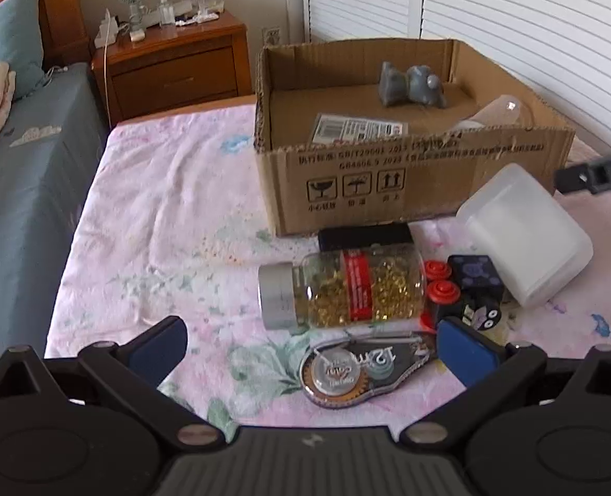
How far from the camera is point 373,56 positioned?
42.9cm

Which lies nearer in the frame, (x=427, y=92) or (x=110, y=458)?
(x=110, y=458)

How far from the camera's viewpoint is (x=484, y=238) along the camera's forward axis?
0.795 ft

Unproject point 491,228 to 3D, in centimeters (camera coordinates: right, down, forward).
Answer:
(12.3, -1.2, 23.8)

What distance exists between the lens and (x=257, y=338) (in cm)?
23.4

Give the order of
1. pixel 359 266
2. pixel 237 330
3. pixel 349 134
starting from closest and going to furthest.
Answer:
1. pixel 359 266
2. pixel 237 330
3. pixel 349 134

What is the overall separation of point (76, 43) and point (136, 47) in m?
0.259

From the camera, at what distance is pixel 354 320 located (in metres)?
0.212

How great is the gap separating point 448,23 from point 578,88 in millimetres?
338

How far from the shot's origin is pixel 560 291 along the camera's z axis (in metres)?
0.237

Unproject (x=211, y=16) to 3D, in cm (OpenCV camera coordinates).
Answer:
(-31.3, -75.8, 109.3)

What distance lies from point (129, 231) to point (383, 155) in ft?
0.705

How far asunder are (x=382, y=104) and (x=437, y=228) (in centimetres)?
18.6

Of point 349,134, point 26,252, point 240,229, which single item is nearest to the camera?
point 240,229

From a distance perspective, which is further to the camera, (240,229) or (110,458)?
(240,229)

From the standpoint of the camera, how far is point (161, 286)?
26.3 centimetres

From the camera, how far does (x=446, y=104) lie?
1.300 feet

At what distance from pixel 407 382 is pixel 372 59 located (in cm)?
38.0

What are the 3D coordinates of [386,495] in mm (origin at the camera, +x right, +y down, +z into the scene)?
(11, 36, 47)

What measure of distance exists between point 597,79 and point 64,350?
0.706m

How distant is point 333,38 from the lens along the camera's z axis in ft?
4.091

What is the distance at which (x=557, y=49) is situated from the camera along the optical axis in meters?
0.462

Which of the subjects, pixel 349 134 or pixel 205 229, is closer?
pixel 205 229
